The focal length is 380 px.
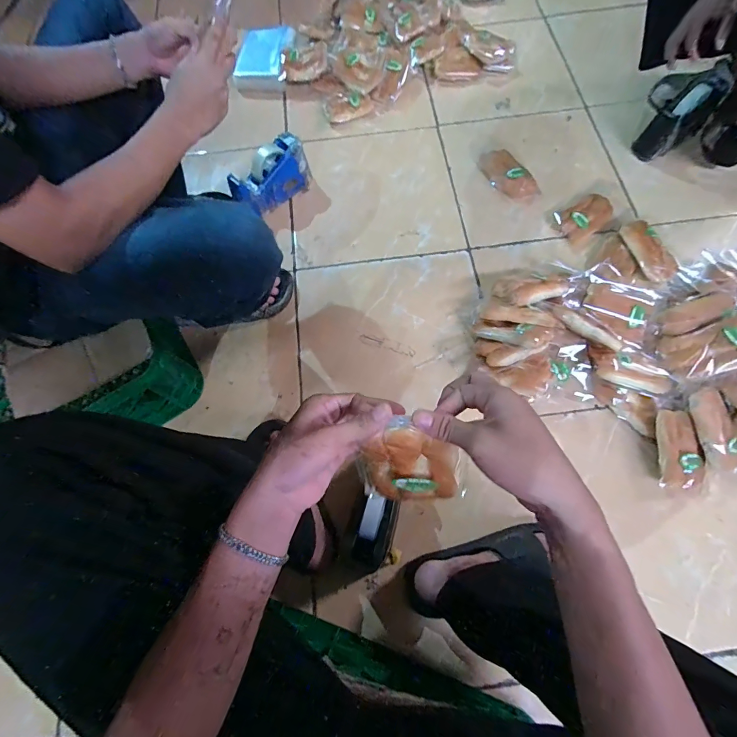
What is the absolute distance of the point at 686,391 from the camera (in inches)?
27.08

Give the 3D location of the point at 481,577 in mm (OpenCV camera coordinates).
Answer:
(160, 296, 539)

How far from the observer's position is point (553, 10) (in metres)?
1.160

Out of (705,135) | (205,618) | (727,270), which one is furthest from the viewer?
(705,135)

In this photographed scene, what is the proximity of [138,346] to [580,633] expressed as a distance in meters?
0.680

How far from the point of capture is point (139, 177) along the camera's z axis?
1.613 feet

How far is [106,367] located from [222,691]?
1.712 feet

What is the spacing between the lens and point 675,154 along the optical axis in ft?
3.100

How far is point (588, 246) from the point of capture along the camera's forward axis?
851 millimetres

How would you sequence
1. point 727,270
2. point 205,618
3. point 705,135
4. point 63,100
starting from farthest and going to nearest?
point 705,135 → point 727,270 → point 63,100 → point 205,618

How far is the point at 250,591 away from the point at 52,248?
1.484 feet

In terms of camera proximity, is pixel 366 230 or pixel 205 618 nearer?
pixel 205 618

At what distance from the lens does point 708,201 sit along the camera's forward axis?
0.892 m

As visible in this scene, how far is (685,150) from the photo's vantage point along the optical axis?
94.5 centimetres

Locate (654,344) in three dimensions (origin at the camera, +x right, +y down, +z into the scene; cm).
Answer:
(57.2, -4.7, 76.0)

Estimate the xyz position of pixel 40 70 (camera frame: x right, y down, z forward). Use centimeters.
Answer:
(-50.0, -45.4, 58.1)

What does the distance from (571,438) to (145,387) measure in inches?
30.59

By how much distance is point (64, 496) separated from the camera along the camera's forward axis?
331mm

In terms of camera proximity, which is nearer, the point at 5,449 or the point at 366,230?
the point at 5,449

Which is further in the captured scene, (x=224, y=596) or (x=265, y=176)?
(x=265, y=176)

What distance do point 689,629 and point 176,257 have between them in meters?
1.030

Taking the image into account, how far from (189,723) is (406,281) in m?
0.761

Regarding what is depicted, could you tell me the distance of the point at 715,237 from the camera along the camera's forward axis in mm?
868
